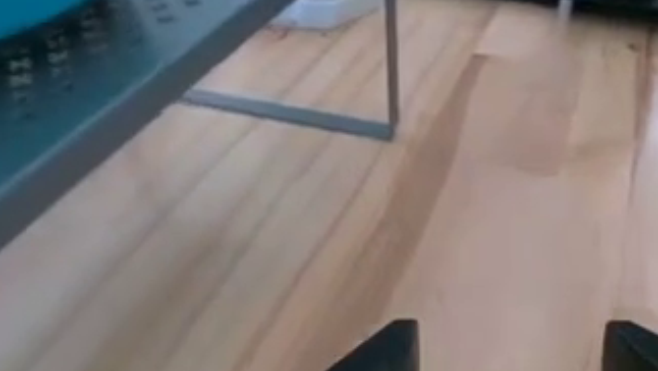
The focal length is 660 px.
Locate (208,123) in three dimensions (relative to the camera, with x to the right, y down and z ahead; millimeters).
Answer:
(-79, -42, 484)

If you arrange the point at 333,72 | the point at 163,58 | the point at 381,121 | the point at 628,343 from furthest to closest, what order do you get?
the point at 333,72 → the point at 381,121 → the point at 163,58 → the point at 628,343

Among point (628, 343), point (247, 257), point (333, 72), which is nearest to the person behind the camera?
point (628, 343)

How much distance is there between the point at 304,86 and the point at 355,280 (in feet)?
0.687

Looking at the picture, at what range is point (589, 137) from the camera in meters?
0.434

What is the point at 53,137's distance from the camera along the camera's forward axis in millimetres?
186

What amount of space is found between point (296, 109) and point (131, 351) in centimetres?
22.1

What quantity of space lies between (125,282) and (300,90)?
209 mm

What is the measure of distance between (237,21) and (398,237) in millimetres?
166

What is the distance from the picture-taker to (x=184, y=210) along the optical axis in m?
0.407

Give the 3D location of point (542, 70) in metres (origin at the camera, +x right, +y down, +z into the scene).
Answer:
(0.170, -0.092, 0.512)

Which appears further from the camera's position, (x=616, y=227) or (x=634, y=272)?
(x=616, y=227)

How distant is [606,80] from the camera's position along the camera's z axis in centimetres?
49.4

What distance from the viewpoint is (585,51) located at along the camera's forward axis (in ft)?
1.749

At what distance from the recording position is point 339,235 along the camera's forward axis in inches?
14.87

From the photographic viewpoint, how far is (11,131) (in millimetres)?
191

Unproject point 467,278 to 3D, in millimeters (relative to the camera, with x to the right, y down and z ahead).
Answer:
(73, 49, 341)

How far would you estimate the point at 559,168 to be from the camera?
0.410 metres

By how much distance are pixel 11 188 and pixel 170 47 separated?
0.242 ft

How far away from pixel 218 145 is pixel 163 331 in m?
0.158

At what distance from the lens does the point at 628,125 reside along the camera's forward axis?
442 mm

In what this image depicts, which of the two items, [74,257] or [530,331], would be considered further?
[74,257]

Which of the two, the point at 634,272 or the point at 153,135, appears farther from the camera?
the point at 153,135
